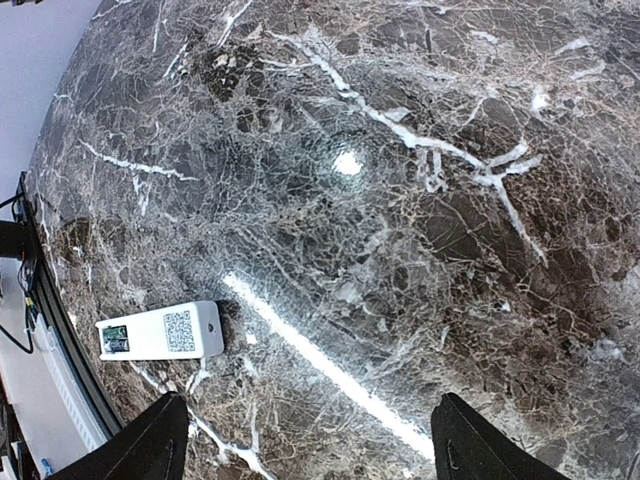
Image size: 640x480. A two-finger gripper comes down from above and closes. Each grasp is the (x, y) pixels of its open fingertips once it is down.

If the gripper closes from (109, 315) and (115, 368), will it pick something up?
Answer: No

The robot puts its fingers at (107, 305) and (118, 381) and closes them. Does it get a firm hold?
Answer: No

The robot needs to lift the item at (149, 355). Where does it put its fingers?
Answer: [[149, 299], [160, 370]]

